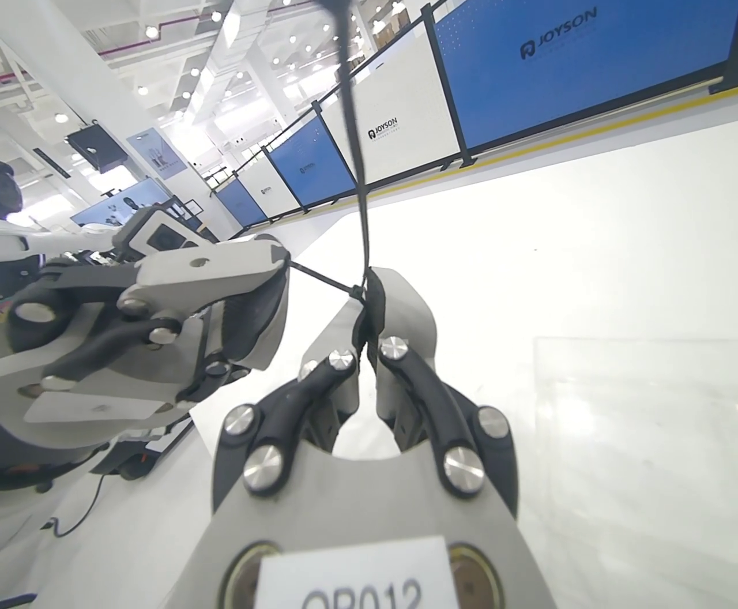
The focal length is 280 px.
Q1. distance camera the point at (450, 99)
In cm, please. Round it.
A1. about 190 centimetres

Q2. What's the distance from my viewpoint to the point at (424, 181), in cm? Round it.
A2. about 222 centimetres

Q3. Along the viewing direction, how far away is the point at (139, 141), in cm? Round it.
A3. about 326 centimetres

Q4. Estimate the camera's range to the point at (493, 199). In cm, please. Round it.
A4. about 40 centimetres

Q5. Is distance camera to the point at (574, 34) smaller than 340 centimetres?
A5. yes

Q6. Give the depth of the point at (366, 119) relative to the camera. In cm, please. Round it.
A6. about 226 centimetres

